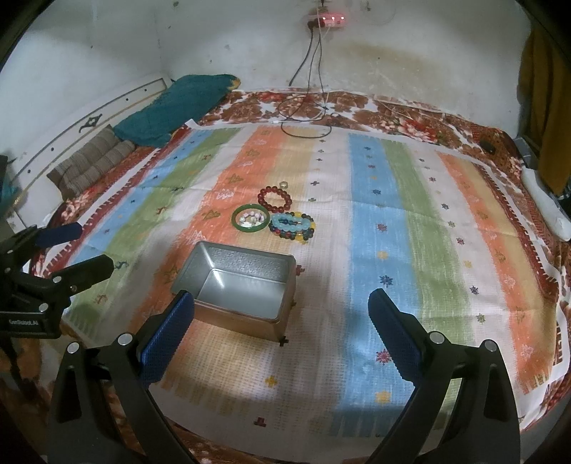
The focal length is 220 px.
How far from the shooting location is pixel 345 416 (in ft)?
0.58

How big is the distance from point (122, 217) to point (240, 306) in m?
0.40

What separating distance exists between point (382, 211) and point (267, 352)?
0.33 metres

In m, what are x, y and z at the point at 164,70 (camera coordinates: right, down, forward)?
(-0.742, -1.011, 0.919)

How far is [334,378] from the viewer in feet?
0.70

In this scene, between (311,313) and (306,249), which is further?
(306,249)

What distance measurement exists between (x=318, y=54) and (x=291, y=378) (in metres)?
1.16

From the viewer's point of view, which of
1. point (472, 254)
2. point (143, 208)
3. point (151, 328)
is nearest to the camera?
point (151, 328)

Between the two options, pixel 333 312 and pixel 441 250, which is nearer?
pixel 333 312

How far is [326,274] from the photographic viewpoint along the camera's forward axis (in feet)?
1.06

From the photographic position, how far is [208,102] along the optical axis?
0.86 meters

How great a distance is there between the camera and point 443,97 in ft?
2.33

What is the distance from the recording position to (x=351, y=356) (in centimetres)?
23.2

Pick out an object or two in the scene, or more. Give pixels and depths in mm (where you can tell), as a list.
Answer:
- floral bedspread [392, 114]: 762 mm
- red bead bracelet [275, 200]
- small ring [283, 185]
- green bangle [250, 218]
- empty silver tin box [243, 286]: 311 mm

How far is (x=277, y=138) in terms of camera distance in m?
0.66

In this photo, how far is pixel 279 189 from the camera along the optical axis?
0.47m

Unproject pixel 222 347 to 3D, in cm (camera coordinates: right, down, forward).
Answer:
(-8.0, 14.6, 24.8)

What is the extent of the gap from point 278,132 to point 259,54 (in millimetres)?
585
